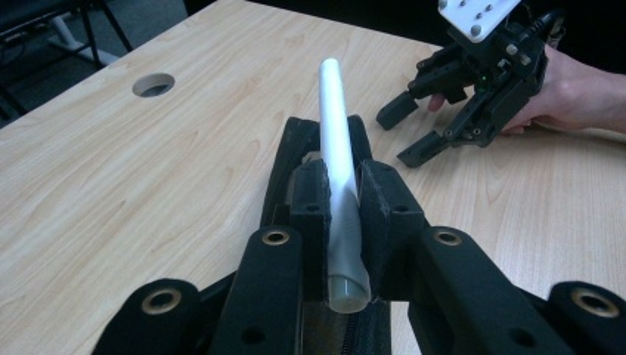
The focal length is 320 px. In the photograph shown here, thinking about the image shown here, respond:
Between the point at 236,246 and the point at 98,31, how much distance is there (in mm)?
2003

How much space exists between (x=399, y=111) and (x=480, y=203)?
113 millimetres

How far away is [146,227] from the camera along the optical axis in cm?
26.1

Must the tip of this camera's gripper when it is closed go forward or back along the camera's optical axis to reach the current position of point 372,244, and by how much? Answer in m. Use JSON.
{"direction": "back", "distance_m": 0.029}

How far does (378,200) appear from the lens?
83 mm

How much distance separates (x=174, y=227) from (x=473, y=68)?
28.0cm

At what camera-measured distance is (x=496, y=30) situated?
0.736 feet

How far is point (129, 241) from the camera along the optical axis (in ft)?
0.827

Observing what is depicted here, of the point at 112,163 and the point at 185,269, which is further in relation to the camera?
the point at 112,163

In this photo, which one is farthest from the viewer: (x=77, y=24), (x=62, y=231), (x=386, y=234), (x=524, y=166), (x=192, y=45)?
(x=77, y=24)

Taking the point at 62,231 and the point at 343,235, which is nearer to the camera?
the point at 343,235

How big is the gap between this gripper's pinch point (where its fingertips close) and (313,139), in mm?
130

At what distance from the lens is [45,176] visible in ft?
0.970

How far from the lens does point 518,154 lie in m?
0.311

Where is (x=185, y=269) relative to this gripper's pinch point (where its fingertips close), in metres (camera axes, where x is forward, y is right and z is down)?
(0.124, -0.104, 0.061)

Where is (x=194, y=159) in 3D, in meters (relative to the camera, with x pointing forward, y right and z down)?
(0.308, -0.115, -0.018)

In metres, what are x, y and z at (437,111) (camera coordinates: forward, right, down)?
(0.352, 0.137, -0.073)

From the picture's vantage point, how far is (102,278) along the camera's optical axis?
23.3 centimetres

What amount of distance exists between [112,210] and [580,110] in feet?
1.308

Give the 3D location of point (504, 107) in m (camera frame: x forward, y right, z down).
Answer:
(0.244, 0.147, -0.054)

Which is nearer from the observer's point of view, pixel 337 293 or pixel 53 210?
pixel 337 293

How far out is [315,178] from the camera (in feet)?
0.311

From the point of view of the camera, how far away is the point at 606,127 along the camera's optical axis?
292 millimetres

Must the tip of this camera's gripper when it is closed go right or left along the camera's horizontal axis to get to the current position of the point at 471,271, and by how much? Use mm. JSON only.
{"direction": "right", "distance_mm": 21}

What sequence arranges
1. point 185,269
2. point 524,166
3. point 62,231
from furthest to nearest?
point 524,166, point 62,231, point 185,269

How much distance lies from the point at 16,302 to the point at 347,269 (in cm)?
26.2

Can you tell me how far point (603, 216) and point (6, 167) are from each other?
1.764ft
